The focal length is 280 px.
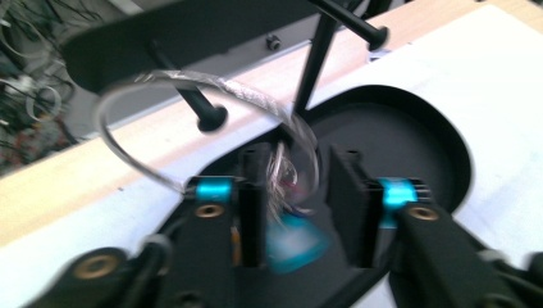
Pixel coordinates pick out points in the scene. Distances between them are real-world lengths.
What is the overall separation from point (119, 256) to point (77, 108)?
1252mm

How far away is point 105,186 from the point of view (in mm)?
271

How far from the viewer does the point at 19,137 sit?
3.214ft

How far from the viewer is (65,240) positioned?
0.759 ft

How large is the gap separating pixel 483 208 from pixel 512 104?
0.534 feet

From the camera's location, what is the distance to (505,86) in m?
0.356

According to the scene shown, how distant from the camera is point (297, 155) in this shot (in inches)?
10.97

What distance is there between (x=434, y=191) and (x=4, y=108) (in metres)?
1.397

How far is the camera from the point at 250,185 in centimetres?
8.2

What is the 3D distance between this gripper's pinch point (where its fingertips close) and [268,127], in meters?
0.197

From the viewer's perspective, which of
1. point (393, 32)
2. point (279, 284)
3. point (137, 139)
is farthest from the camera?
point (393, 32)

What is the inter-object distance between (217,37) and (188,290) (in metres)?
0.087

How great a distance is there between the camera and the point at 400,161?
28.9cm

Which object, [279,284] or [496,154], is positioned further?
[496,154]

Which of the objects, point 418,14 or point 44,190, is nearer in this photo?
point 44,190

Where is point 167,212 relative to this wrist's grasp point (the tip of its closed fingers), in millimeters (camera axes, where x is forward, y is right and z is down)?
(135, -103, 45)

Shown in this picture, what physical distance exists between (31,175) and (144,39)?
28.1cm

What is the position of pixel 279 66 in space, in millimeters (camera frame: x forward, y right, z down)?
(371, 11, -117)

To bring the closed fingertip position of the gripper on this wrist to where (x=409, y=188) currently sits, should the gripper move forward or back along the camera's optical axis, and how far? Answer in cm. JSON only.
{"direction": "back", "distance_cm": 3.3}

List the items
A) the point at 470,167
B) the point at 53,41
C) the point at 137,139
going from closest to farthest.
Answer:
the point at 470,167, the point at 137,139, the point at 53,41

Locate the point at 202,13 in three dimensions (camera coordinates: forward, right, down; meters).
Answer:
(0.094, -0.023, -0.048)

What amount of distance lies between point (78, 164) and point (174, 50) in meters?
0.253

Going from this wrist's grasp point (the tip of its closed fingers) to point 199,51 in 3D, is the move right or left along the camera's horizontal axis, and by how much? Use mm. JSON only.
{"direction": "left", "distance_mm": 37}

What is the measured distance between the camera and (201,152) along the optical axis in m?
0.283

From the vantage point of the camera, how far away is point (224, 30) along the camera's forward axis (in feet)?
0.339

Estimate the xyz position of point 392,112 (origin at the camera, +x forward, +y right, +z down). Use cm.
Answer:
(31.8, 13.8, -4.8)

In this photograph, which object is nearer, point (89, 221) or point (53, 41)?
point (89, 221)
